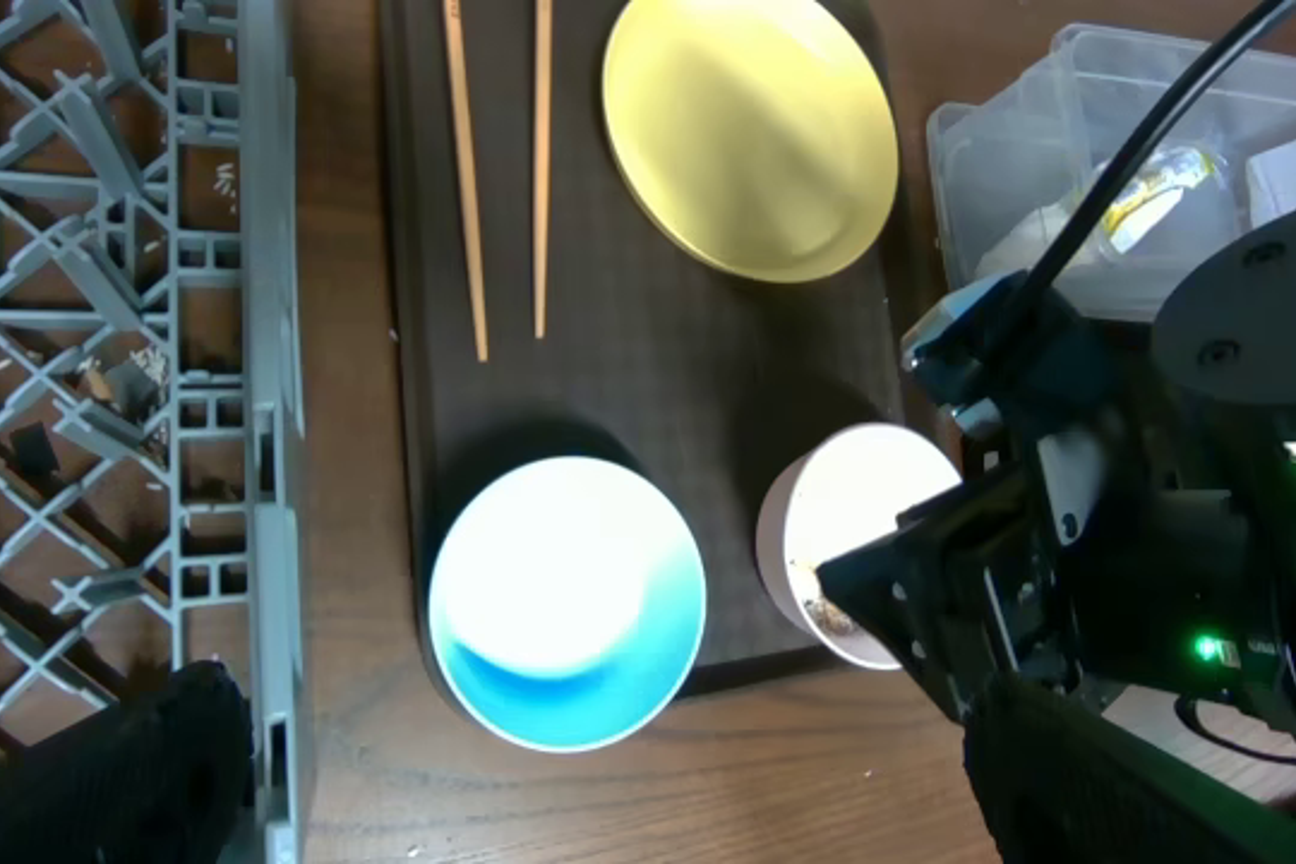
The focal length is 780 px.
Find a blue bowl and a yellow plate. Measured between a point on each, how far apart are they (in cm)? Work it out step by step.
Blue bowl: at (570, 577), depth ≈ 36.7 cm
Yellow plate: at (747, 104), depth ≈ 44.3 cm
Gap across the image ≈ 27.3 cm
Depth gap = 44.3 - 36.7 = 7.6 cm
Distance = √(gap across the image² + depth gap²) = √(27.3² + 7.6²) = 28.3 cm
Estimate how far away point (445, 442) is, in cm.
35.9
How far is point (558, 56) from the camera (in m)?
0.41
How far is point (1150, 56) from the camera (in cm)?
44.4
